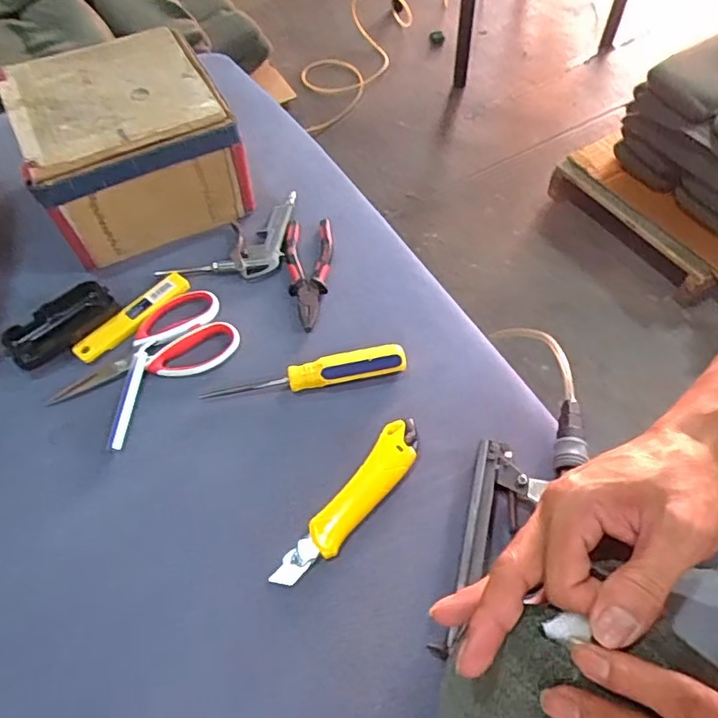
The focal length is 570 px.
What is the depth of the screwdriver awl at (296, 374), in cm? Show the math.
Edges: (200, 397), (407, 357)
Actual size parallel to the image plane ≈ 20.4 cm
Size in pixels = sqrt((407 - 200)^2 + (397 - 357)^2) = 211 px
Depth = focal length * actual size / size in pixels = 570 * 20.4 / 211 = 55.1 cm
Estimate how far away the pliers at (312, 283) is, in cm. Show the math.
Edges: (327, 219), (307, 332)
Actual size parallel to the image plane ≈ 12.7 cm
Size in pixels = sqrt((327 - 307)^2 + (332 - 219)^2) = 115 px
Depth = focal length * actual size / size in pixels = 570 * 12.7 / 115 = 62.9 cm
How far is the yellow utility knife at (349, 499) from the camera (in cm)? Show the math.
Edges: (415, 425), (286, 587)
Actual size parallel to the image plane ≈ 17.6 cm
Size in pixels = sqrt((415 - 286)^2 + (587 - 425)^2) = 207 px
Depth = focal length * actual size / size in pixels = 570 * 17.6 / 207 = 48.5 cm
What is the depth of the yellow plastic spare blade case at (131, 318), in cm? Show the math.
Edges: (78, 358), (185, 277)
Actual size parallel to the image plane ≈ 14.2 cm
Size in pixels = sqrt((185 - 78)^2 + (358 - 277)^2) = 134 px
Depth = focal length * actual size / size in pixels = 570 * 14.2 / 134 = 60.4 cm
